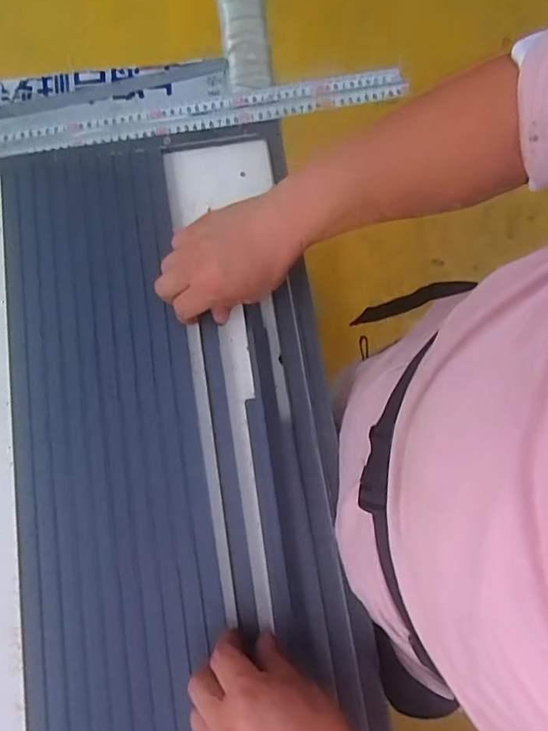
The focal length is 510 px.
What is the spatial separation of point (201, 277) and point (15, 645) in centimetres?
35.5

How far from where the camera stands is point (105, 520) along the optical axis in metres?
0.460

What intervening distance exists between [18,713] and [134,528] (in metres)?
0.174

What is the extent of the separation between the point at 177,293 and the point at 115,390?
0.385 feet

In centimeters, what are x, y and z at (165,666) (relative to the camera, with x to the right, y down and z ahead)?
(-9.1, 25.0, 43.2)

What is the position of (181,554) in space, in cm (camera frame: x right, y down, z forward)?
(-8.3, 16.8, 45.9)

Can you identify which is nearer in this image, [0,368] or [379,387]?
[379,387]

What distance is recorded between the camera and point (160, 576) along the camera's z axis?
45.2 cm

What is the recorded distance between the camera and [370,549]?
359 mm

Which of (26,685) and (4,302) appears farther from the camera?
(4,302)

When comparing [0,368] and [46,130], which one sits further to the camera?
[46,130]

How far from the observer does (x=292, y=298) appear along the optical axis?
1.596 feet

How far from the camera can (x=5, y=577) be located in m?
0.447

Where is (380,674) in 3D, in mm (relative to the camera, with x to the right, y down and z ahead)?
(87, 253, 436)

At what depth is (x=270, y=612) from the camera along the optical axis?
44.1cm

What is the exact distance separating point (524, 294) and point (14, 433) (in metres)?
0.441

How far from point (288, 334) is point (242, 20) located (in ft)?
1.416

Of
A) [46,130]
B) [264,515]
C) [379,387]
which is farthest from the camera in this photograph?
[46,130]

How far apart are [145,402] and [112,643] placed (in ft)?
0.675

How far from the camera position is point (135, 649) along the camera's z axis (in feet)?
1.424

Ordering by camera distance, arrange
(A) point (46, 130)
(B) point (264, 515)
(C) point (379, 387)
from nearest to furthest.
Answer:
(C) point (379, 387) < (B) point (264, 515) < (A) point (46, 130)

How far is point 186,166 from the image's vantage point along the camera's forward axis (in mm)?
537

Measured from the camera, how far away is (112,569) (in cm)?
45.0
